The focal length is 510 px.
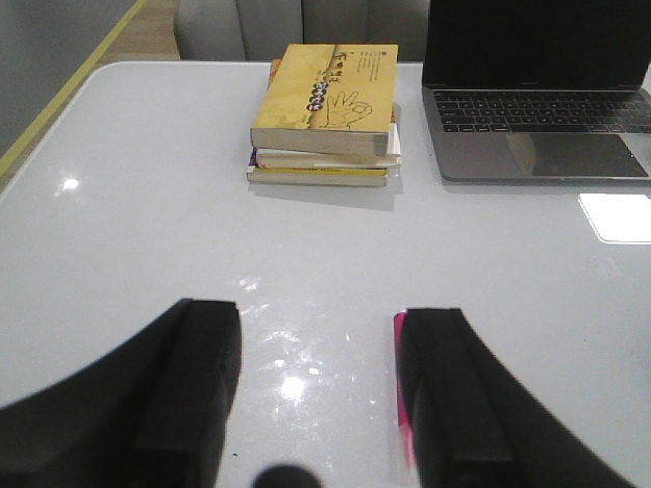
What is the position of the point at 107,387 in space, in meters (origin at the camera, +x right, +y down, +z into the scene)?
(-0.031, 0.021, 0.075)

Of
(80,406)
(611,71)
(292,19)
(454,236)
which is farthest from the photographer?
(292,19)

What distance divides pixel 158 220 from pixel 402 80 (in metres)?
0.41

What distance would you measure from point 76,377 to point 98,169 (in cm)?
56.1

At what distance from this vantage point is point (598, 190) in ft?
1.80

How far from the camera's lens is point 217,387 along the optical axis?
0.287 feet

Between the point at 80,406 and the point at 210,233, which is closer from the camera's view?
the point at 80,406

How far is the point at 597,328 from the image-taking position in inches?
16.68

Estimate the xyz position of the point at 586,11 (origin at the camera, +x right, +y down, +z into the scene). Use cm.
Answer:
(33.2, -29.5, 64.2)

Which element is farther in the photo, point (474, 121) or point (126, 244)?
point (474, 121)

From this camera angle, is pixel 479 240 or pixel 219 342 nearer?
pixel 219 342

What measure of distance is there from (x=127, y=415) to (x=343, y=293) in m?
0.38

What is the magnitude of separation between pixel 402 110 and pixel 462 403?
629 millimetres

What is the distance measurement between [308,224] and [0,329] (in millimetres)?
279

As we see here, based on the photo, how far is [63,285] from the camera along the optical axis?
45.8 centimetres

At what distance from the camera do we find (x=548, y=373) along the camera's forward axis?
0.39 meters

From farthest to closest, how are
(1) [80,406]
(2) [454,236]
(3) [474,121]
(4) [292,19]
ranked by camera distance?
1. (4) [292,19]
2. (3) [474,121]
3. (2) [454,236]
4. (1) [80,406]

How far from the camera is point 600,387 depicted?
1.266 feet

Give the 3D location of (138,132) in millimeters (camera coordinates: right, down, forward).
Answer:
(-234, -139, 634)

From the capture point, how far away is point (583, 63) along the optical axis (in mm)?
680

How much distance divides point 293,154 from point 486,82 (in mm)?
324

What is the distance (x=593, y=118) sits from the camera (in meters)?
0.64

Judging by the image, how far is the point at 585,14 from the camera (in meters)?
0.64
